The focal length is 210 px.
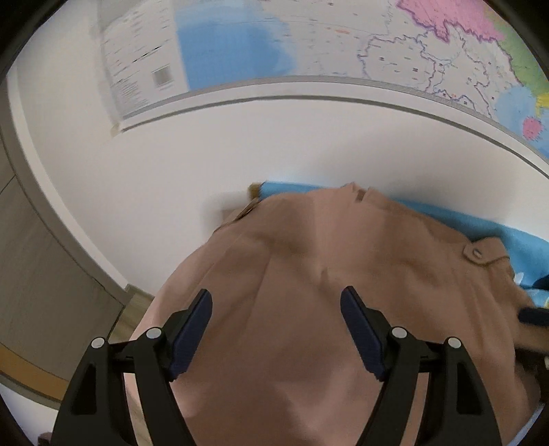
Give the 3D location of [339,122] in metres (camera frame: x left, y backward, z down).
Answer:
(-0.064, -0.180, -0.111)

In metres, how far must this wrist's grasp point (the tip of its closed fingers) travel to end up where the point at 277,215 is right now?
0.082

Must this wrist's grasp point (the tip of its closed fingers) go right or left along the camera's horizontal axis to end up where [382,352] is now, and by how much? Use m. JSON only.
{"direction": "right", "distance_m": 0.041}

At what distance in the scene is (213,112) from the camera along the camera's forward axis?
0.202 metres

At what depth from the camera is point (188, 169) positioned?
0.285m

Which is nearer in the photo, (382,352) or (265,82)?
(382,352)

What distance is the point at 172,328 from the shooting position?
0.249ft

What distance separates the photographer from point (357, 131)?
0.593 ft

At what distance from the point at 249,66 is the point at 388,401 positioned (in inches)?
9.51

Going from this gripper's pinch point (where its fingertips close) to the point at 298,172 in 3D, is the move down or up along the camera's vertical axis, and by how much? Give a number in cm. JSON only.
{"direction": "up", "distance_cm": 11.1}

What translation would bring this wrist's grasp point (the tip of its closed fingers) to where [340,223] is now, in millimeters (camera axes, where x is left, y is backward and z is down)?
(-58, -49, -46)

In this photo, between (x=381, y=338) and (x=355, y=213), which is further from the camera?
(x=355, y=213)

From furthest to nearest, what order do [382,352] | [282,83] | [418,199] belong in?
1. [418,199]
2. [282,83]
3. [382,352]

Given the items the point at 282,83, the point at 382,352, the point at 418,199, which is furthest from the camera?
the point at 418,199

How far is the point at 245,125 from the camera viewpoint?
8.23 inches

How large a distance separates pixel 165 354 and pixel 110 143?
38.9 centimetres

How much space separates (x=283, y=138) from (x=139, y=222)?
431 mm

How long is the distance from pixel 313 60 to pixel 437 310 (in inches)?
9.08

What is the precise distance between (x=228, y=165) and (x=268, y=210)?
10.7 cm

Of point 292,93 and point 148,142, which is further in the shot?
point 148,142

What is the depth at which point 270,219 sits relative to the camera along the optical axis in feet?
0.622

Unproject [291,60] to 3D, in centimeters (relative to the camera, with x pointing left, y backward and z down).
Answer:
(-1.5, -13.9, -15.5)

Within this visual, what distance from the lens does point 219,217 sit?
35.3 centimetres

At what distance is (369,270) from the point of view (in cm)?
15.9

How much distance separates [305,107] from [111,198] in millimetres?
509

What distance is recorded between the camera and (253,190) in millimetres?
255

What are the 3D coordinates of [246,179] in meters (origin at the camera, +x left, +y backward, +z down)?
(0.036, -0.274, -0.075)
